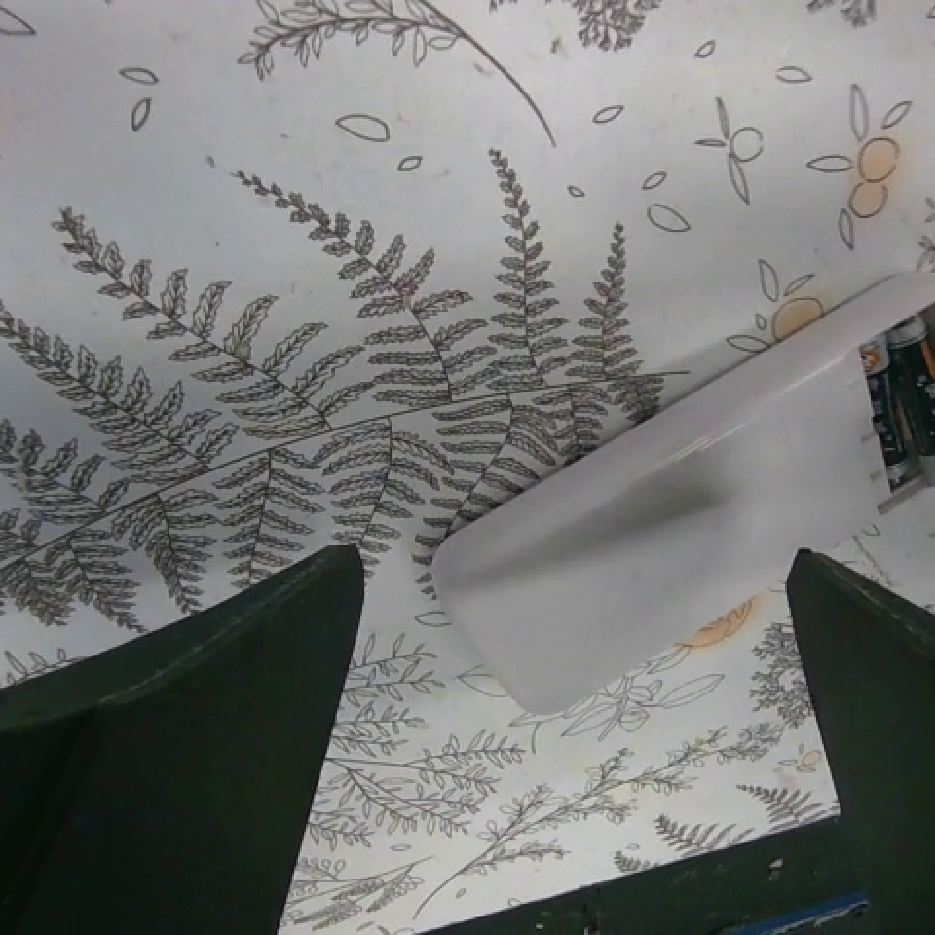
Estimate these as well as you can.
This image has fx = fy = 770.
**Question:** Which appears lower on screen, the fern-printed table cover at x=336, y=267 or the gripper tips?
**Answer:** the gripper tips

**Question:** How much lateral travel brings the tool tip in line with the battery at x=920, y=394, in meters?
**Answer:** right: 0.079 meters

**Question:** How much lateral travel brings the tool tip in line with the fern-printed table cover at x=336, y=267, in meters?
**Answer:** left: 0.044 meters

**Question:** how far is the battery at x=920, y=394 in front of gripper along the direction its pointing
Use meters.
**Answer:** 0.045 meters

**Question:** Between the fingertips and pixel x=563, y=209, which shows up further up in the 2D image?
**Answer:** pixel x=563, y=209

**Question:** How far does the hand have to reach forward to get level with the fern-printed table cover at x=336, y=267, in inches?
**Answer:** 1.4 inches

